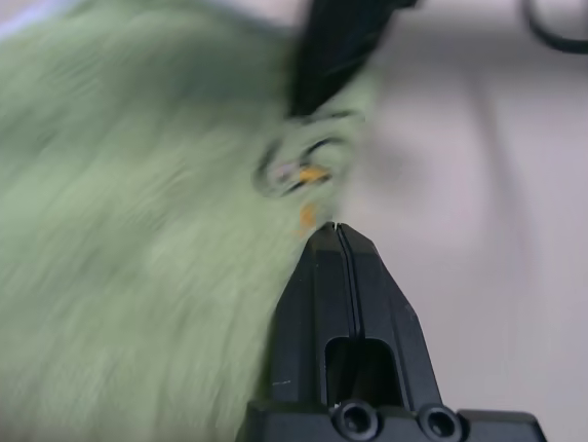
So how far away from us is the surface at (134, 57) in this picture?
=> Approx. 215 mm
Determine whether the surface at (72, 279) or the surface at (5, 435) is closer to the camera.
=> The surface at (5, 435)
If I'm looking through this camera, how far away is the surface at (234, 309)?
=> Approx. 151 mm
